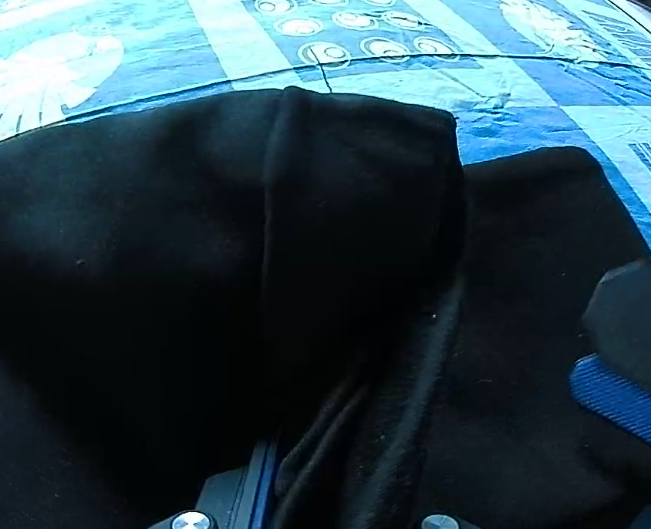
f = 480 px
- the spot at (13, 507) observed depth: 9.9 centimetres
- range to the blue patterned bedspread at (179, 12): 31.4 centimetres
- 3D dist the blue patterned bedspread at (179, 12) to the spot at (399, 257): 31.1 centimetres
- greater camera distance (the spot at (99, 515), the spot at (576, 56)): The spot at (576, 56)
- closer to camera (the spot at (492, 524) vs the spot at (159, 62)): The spot at (492, 524)
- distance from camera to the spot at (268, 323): 10.5 centimetres
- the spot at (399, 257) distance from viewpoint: 10.4 centimetres
